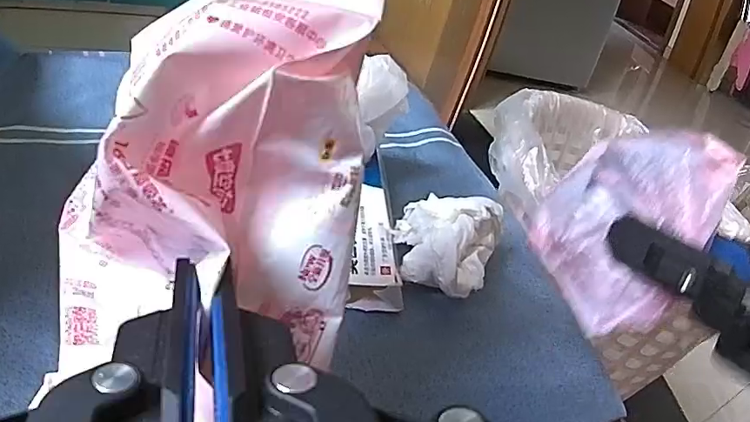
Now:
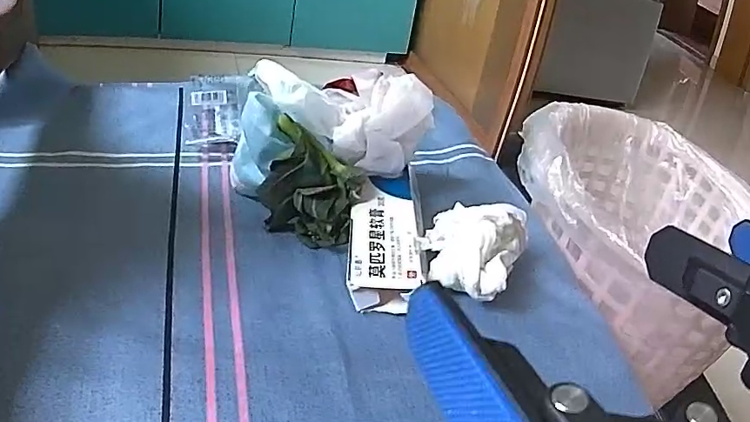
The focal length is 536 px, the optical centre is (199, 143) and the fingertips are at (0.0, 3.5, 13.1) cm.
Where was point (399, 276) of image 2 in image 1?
[372, 272]
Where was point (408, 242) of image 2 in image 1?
[380, 235]
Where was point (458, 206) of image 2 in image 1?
[431, 197]
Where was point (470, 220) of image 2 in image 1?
[445, 213]
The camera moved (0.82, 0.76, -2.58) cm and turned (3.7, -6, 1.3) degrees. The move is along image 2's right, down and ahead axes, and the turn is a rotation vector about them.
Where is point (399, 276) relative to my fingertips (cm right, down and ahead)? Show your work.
In image 1: (372, 272)
Lens distortion: too large to triangulate
Depth ≈ 26.0 cm
Right of the camera ≈ 10.5 cm
Down from the camera ≈ 6.9 cm
From the fingertips = (right, down, depth) - fingertips = (10.5, 6.9, 26.0) - (0.0, 3.5, 13.1) = (10.5, 3.4, 12.9) cm
Between the fingers? no
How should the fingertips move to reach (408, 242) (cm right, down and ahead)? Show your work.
In image 1: (380, 235)
Lens distortion: too large to triangulate
Depth ≈ 28.0 cm
Right of the camera ≈ 11.7 cm
Down from the camera ≈ 5.6 cm
From the fingertips = (right, down, depth) - fingertips = (11.7, 5.6, 28.0) - (0.0, 3.5, 13.1) = (11.7, 2.1, 14.9) cm
Between the fingers? no
